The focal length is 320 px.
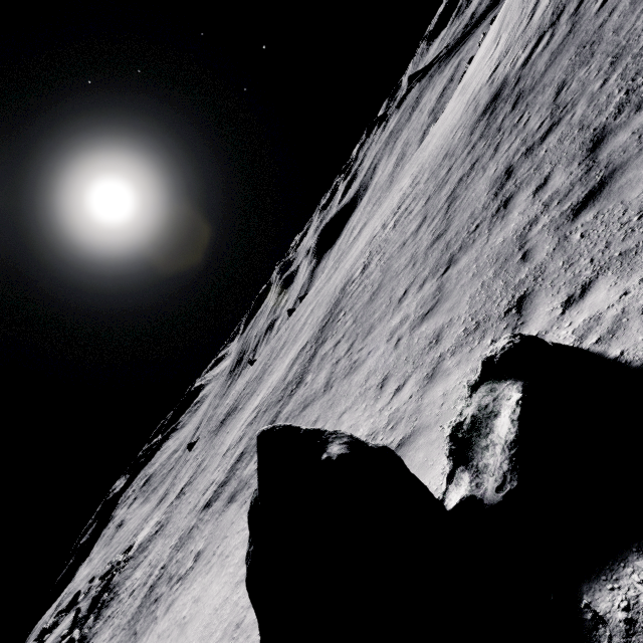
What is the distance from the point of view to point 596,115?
7105 mm

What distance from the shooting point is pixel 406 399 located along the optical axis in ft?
23.8

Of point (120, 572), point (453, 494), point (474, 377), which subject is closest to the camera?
point (453, 494)

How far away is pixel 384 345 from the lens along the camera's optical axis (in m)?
10.5

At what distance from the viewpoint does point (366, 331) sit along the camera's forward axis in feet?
42.8

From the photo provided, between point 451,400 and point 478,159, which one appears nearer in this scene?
point 451,400

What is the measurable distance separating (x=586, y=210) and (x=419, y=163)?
20419 millimetres

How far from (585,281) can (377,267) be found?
12.6 metres

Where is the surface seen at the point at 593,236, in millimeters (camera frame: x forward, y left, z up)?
(5297, -4478, 1399)

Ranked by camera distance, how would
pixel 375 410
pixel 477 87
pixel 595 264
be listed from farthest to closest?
pixel 477 87 > pixel 375 410 > pixel 595 264

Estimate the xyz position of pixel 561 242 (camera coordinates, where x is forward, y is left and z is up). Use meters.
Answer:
(5.89, -4.39, 1.45)

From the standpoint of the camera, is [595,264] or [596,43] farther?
[596,43]

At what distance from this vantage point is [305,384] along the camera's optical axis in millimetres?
16641

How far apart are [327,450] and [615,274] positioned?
4.67m

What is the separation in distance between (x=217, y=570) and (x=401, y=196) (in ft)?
74.2

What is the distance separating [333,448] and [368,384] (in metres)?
6.22

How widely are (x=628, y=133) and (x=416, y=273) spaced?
6.31m

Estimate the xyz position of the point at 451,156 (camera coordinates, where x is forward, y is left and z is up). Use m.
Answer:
(16.03, -6.49, 8.24)

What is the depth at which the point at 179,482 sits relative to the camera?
141 feet

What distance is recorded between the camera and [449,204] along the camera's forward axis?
12422 millimetres

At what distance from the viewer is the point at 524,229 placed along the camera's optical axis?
7145 millimetres

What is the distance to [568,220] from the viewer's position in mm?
6066

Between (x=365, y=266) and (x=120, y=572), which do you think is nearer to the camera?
(x=365, y=266)
